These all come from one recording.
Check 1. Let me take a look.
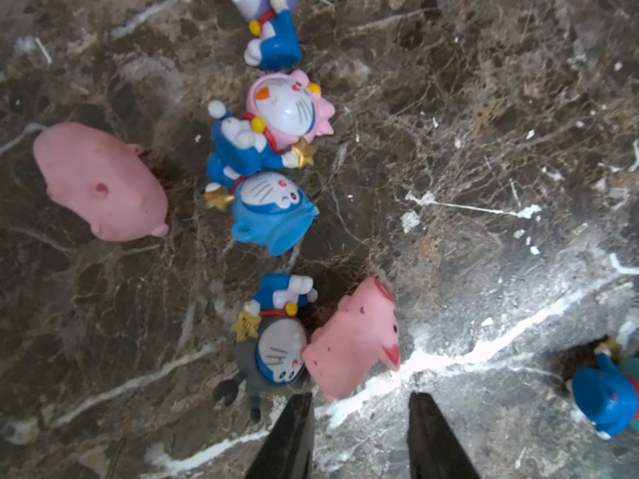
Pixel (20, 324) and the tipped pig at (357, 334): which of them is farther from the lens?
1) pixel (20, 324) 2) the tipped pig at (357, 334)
1
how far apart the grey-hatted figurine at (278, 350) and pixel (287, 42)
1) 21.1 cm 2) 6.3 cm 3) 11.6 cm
3
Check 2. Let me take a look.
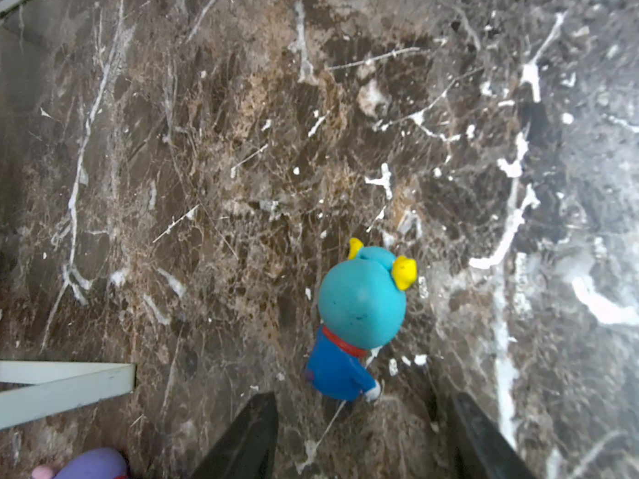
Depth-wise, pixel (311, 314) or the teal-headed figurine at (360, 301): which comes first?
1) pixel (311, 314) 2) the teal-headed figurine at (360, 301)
2
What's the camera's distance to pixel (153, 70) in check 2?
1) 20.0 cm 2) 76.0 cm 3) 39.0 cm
1
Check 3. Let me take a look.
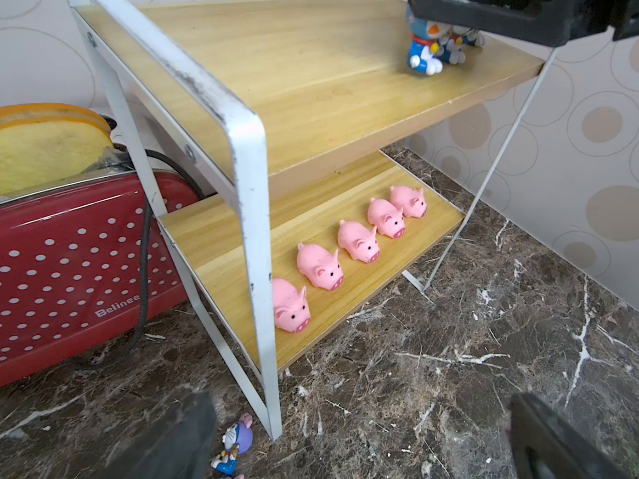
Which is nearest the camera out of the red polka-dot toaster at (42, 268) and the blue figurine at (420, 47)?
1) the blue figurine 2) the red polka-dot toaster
1
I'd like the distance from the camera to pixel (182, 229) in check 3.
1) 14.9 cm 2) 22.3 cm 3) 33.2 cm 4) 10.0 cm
3
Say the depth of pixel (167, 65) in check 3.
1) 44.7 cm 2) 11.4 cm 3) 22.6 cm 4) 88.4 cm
2
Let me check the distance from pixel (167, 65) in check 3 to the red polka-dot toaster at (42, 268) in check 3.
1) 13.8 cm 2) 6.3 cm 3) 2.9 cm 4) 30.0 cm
4
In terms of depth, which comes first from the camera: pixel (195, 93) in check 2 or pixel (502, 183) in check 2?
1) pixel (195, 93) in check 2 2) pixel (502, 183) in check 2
2
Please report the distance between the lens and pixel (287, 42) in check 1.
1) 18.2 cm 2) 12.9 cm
2
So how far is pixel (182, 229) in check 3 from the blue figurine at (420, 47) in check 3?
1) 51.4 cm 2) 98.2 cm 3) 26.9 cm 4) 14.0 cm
3
